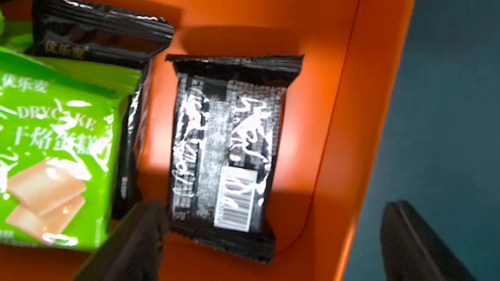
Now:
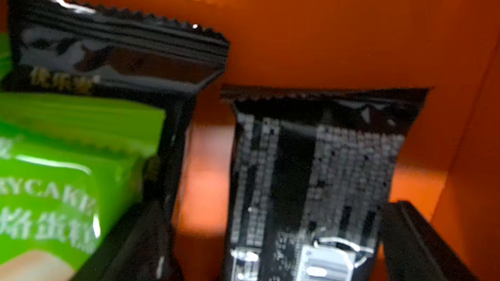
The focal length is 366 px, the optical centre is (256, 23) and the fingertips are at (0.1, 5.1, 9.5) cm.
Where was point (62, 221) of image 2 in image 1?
[72, 137]
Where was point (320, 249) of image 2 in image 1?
[234, 169]
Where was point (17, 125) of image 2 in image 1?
[54, 71]
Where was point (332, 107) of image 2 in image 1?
[240, 68]
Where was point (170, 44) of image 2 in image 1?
[135, 28]
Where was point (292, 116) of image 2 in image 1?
[212, 74]
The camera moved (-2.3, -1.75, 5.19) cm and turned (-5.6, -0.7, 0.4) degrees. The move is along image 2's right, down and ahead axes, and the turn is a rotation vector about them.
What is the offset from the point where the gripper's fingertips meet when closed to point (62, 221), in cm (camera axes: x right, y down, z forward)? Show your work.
In image 1: (72, 137)
Lens distortion: small
Without the rotation = (72, 137) rotated by (5.6, 0.7, -0.4) degrees = (83, 99)
Parallax in y = 99 − 221 = -122 px
Pixels from centre = 99 − 23 = 76 px
Depth = (focal length × move down − pixels from centre × move ahead) ÷ parallax = (366 × (-1.75) − 76 × 5.19) ÷ (-122) = (-640.5 − 394.44) ÷ (-122) = -1034.94 ÷ (-122) = 8.5 cm
Right of the camera ≈ -4.5 cm
Down from the camera ≈ 4.3 cm
From the fingertips = (right, down, depth) − fingertips = (-4.5, 4.3, 8.5) − (0.1, 5.1, 9.5) = (-4.6, -0.8, -1.0) cm
Between the fingers? maybe
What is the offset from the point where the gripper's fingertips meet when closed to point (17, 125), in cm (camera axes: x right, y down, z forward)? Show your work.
In image 1: (54, 71)
Lens distortion: small
Without the rotation = (54, 71) rotated by (5.6, 0.7, -0.4) degrees = (62, 36)
Parallax in y = 36 − 125 = -89 px
Pixels from centre = 36 − 23 = 13 px
Depth = (focal length × move down − pixels from centre × move ahead) ÷ parallax = (366 × (-1.75) − 13 × 5.19) ÷ (-89) = (-640.5 − 67.47) ÷ (-89) = -707.97 ÷ (-89) = 8.0 cm
Right of the camera = (x − centre x) × depth ÷ focal length = (17 − 256) × 8.0 ÷ 366 = -5.2 cm
Down from the camera = (y − centre y) × depth ÷ focal length = (125 − 23) × 8.0 ÷ 366 = 2.2 cm
From the fingertips = (right, down, depth) − fingertips = (-5.2, 2.2, 8.0) − (0.1, 5.1, 9.5) = (-5.3, -2.9, -1.5) cm
Between the fingers? no
